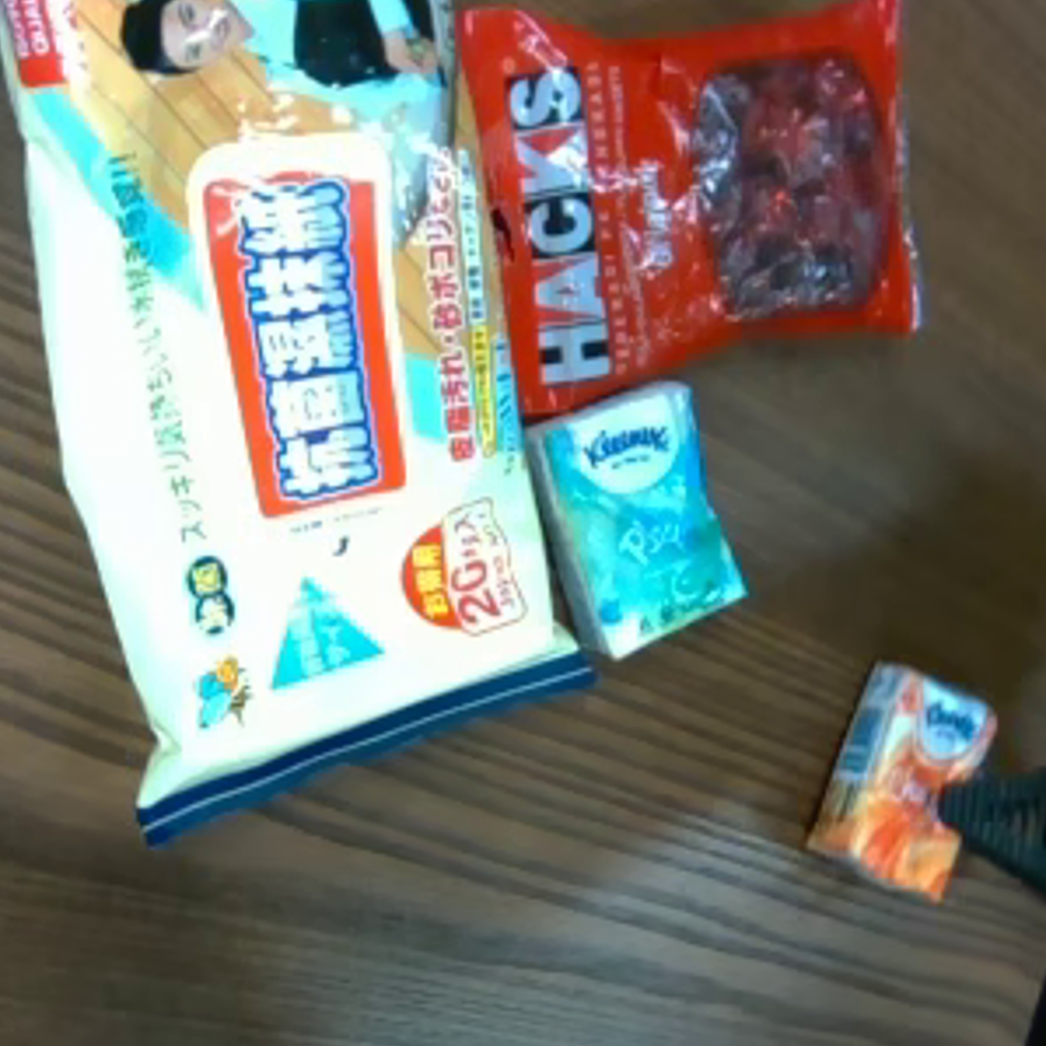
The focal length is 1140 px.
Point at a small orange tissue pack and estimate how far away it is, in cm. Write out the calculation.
Location: (925, 729)
Edges: (872, 875), (940, 688)
Size in the image = sqrt((940 - 872)^2 + (875 - 688)^2) = 199 px
True size: about 7.3 cm
Distance = focal length * true size / size in the image = 1140 * 7.3 / 199 = 41.8 cm
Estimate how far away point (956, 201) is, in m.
0.420
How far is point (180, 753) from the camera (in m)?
0.290
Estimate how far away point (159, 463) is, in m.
0.277
